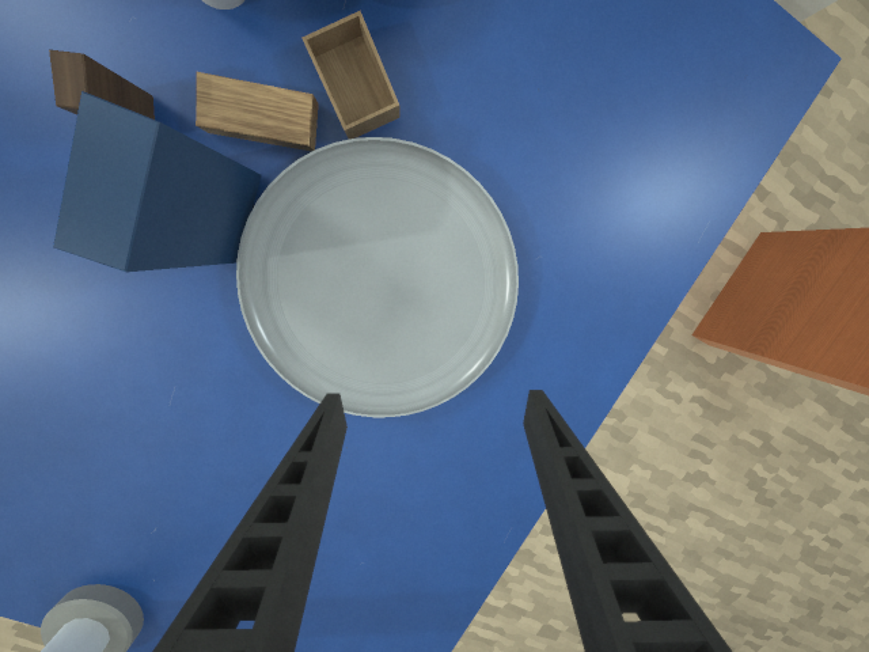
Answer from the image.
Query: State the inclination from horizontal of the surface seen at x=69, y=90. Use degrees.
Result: 0°.
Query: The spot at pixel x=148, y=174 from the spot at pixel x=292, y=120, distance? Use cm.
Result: 14.0 cm.
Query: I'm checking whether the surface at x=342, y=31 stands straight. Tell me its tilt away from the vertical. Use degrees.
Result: 1°.
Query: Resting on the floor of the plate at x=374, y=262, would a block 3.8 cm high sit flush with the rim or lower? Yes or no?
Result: No.
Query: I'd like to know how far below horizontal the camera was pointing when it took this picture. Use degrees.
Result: 77°.
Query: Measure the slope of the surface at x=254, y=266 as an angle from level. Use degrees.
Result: 29°.
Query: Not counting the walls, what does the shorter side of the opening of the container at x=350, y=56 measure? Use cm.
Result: 4.4 cm.
